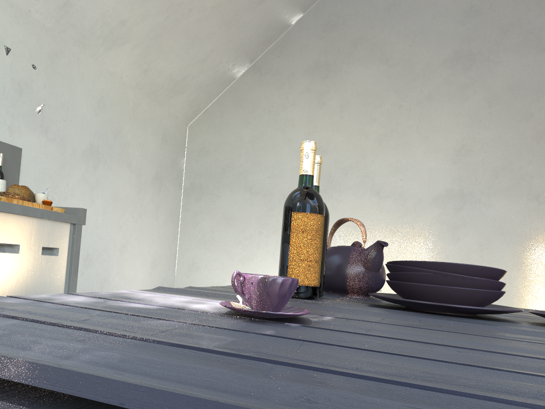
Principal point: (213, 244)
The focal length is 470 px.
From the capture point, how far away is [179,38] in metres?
4.07

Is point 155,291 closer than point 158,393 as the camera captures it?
No

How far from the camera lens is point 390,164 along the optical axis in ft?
14.7

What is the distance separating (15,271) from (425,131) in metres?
3.81

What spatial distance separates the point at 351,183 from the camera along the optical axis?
15.1ft

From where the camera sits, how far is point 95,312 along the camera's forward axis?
0.50 meters

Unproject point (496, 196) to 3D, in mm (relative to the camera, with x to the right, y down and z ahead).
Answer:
(2504, -426, 4129)

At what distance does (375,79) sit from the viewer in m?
4.58

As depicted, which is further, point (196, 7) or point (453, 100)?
point (453, 100)

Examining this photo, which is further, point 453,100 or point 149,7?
point 453,100

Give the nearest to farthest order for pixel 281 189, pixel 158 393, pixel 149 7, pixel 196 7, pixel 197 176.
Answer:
pixel 158 393 → pixel 149 7 → pixel 196 7 → pixel 281 189 → pixel 197 176

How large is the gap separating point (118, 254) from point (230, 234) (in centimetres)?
136

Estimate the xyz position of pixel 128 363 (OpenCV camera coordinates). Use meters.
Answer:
(-0.05, 0.07, 0.28)

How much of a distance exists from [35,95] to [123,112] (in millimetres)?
1065

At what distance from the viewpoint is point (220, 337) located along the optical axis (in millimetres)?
400

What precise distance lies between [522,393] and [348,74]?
487 cm

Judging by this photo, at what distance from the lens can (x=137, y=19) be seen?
3.63 metres

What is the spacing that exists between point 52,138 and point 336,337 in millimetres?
3243

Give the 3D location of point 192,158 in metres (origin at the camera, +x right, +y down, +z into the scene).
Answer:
(-0.25, -0.97, 5.28)

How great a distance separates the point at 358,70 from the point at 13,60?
128 inches

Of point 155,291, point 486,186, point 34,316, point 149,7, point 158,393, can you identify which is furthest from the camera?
point 486,186

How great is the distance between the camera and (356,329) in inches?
22.5

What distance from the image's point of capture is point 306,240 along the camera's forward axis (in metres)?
0.98
